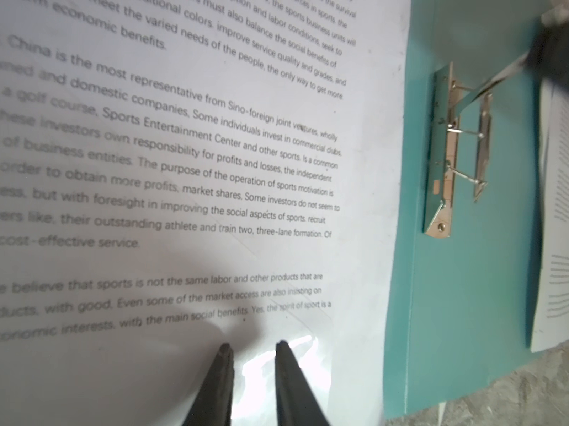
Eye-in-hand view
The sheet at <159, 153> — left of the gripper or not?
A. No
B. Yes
B
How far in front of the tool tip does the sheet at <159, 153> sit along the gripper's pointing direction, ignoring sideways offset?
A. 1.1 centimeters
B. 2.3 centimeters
B
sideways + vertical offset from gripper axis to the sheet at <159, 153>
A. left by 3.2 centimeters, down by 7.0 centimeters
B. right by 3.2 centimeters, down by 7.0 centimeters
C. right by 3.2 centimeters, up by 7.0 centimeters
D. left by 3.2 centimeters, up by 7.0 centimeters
D
